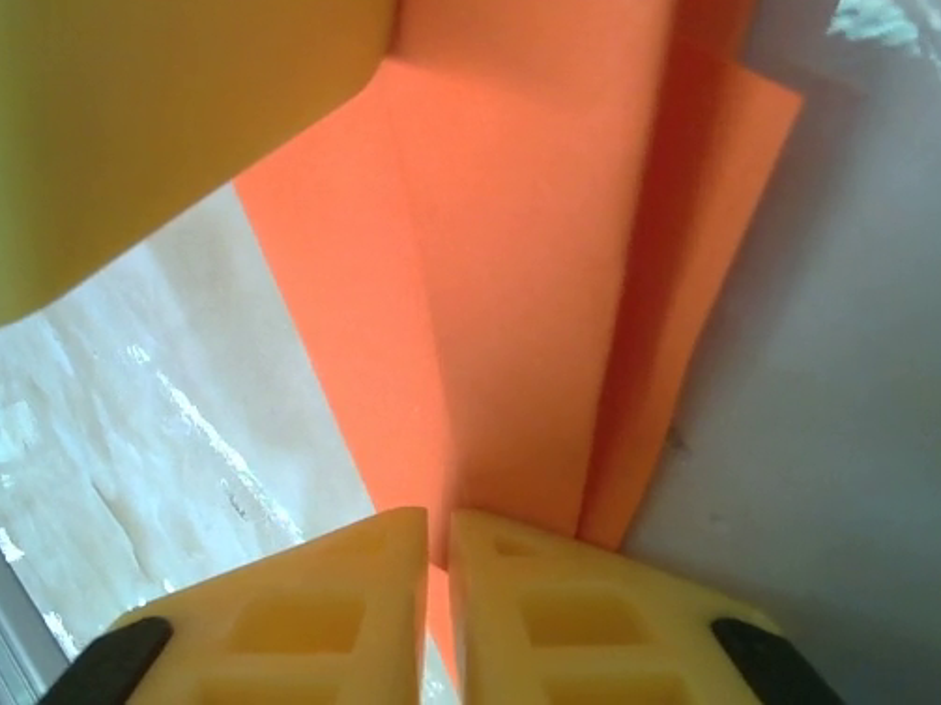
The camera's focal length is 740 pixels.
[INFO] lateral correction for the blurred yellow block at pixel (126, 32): 19 mm left
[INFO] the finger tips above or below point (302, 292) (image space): below
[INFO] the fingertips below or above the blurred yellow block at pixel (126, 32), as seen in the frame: below
